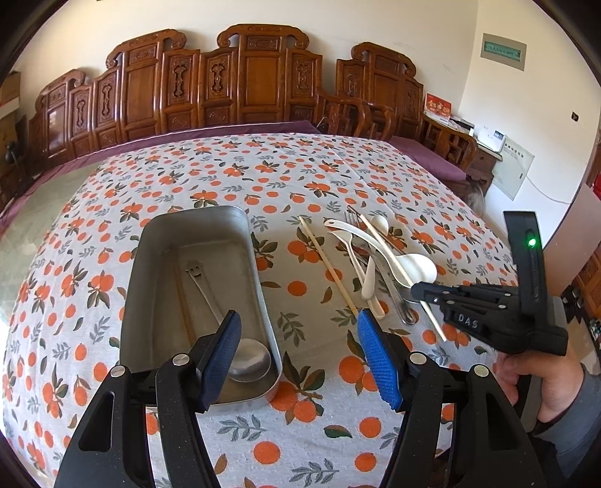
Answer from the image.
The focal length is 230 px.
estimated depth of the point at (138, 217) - 31 cm.
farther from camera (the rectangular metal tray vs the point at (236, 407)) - The rectangular metal tray.
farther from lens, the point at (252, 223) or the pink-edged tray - Not found.
